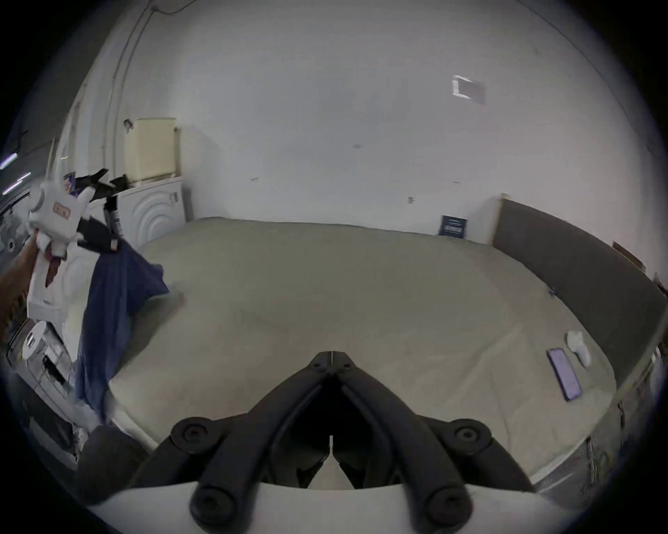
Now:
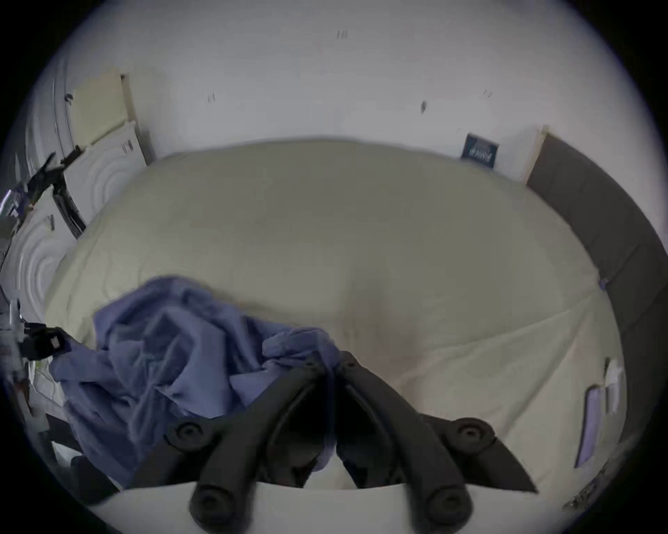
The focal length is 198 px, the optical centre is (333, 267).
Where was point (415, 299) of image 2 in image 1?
[409, 307]
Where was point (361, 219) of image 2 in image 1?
[376, 275]
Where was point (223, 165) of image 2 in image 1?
[270, 236]
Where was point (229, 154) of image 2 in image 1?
[271, 228]
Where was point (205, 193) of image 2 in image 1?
[268, 254]
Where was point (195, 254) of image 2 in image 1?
[280, 286]
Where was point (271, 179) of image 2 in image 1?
[315, 251]
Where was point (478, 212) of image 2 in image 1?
[446, 268]
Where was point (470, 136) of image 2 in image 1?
[444, 216]
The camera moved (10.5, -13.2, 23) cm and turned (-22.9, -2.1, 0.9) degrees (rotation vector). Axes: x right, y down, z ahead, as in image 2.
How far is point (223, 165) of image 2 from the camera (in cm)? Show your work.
In image 1: (270, 236)
Lens distortion: too large to triangulate
Depth by eye ~ 54.5 cm
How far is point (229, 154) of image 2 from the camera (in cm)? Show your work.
In image 1: (271, 228)
Lens distortion: too large to triangulate
Depth by eye ~ 62.9 cm
